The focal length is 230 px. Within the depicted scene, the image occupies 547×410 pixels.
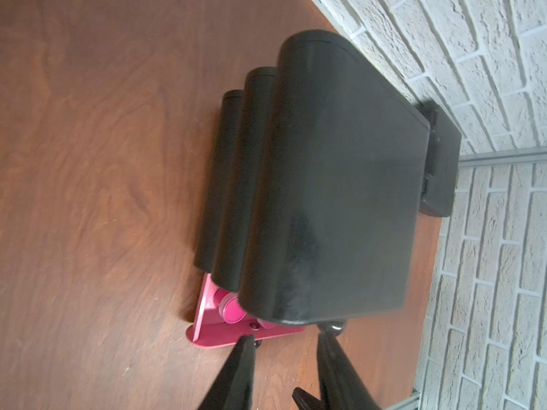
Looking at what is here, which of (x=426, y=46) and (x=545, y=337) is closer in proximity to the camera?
(x=426, y=46)

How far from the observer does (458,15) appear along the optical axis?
0.38m

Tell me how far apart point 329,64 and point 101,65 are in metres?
0.23

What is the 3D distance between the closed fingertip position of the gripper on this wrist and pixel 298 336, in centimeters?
34.5

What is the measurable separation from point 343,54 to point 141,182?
23.2 centimetres

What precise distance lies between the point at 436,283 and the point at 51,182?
0.94 meters

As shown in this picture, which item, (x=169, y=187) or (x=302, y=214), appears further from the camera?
(x=169, y=187)

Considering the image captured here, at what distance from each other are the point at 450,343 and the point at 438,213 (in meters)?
0.39

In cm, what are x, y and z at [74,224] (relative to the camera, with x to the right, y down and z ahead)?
(-19.0, 1.8, 23.4)

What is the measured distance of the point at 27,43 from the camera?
0.705ft

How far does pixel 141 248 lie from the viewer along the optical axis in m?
0.27

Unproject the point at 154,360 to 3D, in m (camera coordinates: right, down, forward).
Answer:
(-0.139, 0.172, 0.276)

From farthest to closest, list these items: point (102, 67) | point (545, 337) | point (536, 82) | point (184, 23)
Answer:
point (545, 337), point (536, 82), point (184, 23), point (102, 67)

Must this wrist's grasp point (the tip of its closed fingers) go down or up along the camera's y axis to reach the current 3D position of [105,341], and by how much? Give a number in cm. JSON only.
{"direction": "down", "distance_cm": 8.2}

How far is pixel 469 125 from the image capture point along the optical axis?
59.7 cm

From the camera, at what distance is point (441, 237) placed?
751mm

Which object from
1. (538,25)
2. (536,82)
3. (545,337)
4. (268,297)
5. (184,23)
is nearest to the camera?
(268,297)

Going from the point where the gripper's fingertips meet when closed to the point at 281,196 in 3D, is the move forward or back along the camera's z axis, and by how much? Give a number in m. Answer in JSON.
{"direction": "forward", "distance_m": 0.065}

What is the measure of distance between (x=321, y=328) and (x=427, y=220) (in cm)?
63.6

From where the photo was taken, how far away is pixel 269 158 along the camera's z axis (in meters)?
0.17

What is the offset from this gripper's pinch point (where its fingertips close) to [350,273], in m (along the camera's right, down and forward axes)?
(0.056, -0.001, 0.085)

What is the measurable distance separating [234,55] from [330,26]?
21.5cm

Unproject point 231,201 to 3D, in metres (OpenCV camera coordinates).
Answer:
(-0.038, -0.003, 0.218)

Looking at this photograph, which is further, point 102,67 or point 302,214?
point 102,67

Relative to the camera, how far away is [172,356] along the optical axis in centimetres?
28.7

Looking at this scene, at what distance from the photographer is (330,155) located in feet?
0.53

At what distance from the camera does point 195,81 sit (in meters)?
0.29
